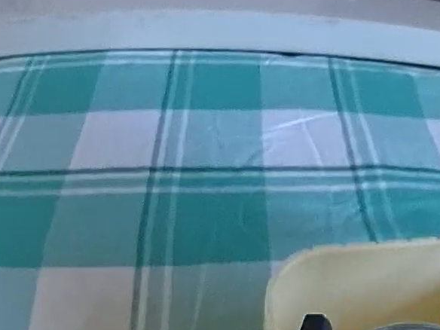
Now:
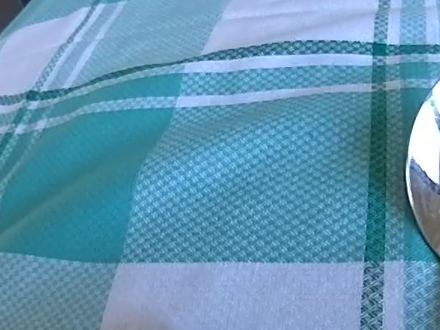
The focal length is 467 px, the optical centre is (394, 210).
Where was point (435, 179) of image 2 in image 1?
out of view
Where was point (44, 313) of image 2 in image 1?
out of view
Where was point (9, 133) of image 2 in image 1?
out of view
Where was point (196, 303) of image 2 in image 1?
out of view
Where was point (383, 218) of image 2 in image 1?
out of view
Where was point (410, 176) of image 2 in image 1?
out of view
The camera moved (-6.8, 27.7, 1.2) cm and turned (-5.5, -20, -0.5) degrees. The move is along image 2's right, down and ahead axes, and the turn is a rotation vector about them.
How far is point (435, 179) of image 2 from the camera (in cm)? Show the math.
Same point in image 1: out of view, so can't triangulate
Depth by eye ≈ 13.2 cm
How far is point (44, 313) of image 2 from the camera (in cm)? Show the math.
Same point in image 1: out of view, so can't triangulate
Depth by eye ≈ 11.4 cm
